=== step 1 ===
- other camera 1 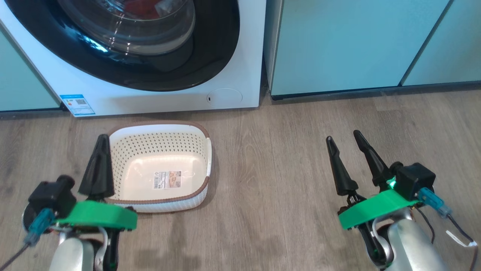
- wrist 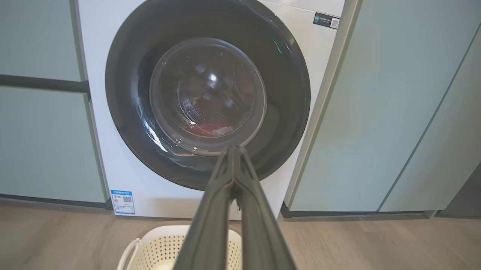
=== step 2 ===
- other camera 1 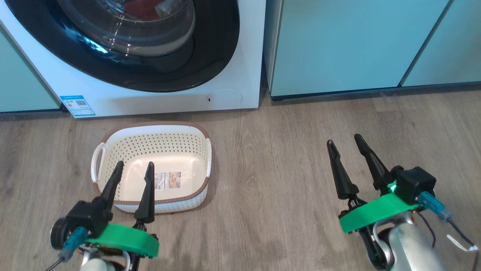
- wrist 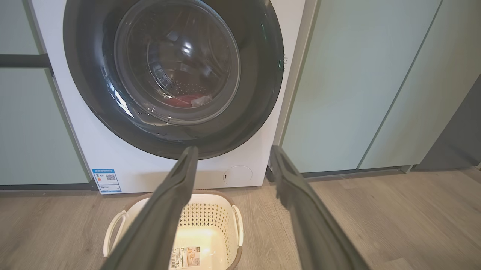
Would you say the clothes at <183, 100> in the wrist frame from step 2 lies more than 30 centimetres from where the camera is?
yes
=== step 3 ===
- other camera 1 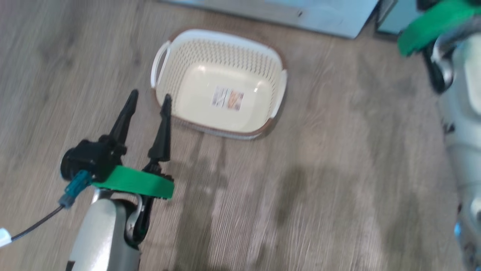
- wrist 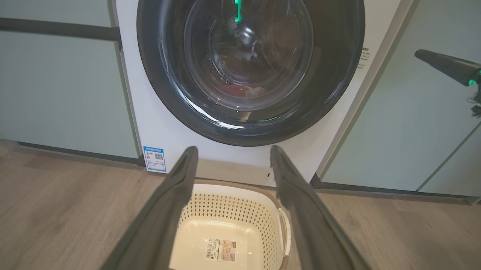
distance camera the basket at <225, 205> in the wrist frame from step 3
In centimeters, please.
57.3 centimetres
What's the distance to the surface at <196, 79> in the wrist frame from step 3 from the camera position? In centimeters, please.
50.4 centimetres
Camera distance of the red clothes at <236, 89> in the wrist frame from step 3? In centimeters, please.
51.5 centimetres
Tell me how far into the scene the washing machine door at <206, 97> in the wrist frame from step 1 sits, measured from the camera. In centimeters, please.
52.5 centimetres
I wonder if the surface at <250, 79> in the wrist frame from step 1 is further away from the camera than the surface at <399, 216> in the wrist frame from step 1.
no
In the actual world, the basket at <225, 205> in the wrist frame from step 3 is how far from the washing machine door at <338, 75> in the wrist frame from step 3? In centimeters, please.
47.9 centimetres
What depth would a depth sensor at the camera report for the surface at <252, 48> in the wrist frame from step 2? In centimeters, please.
46.5 centimetres
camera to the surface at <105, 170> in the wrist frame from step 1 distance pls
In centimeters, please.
58.2 centimetres
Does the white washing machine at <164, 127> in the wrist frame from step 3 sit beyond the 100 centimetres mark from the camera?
no
